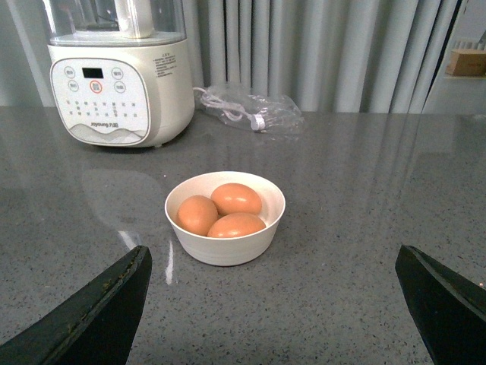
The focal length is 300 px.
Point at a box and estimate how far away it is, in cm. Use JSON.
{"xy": [468, 62], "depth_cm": 67.9}
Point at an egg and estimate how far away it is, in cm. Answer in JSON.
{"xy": [235, 224], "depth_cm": 27.4}
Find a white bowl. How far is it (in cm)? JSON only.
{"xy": [238, 250], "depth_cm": 26.8}
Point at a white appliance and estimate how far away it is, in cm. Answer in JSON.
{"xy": [122, 83], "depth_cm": 43.1}
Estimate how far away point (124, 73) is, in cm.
42.3
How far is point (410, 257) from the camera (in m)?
0.094
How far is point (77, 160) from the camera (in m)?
0.486
